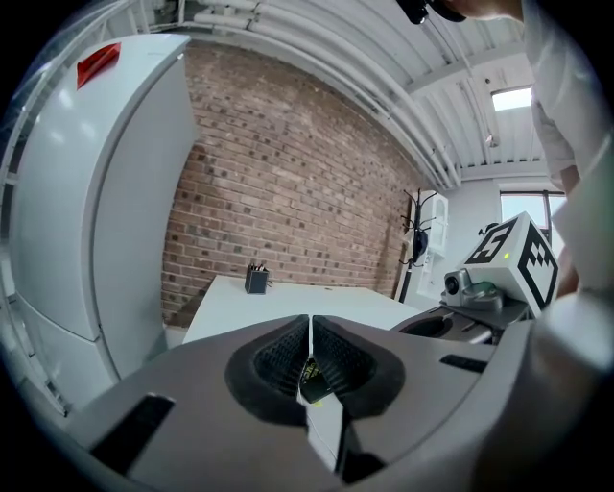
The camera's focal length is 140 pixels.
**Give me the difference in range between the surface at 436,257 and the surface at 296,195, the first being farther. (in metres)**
About 0.97 metres

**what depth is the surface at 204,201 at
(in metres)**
About 0.69 metres

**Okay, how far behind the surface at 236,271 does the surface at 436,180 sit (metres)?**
About 1.15 metres

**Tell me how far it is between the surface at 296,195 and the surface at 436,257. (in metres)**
About 2.39 metres

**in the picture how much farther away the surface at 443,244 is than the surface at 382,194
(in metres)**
About 0.31 metres

